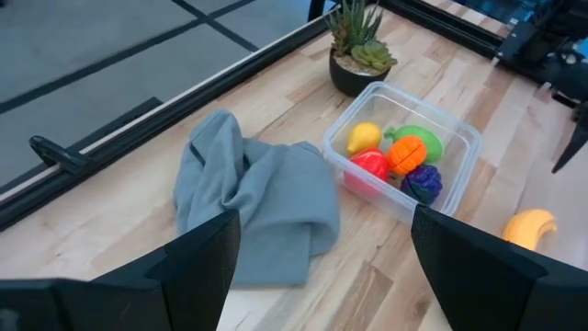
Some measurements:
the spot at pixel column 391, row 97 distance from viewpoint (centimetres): 43.1
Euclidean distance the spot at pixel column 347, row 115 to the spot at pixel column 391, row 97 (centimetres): 9.1
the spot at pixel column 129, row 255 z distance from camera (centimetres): 31.8
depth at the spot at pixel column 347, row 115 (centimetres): 38.6
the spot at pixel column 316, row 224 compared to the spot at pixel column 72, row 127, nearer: spot at pixel column 316, row 224
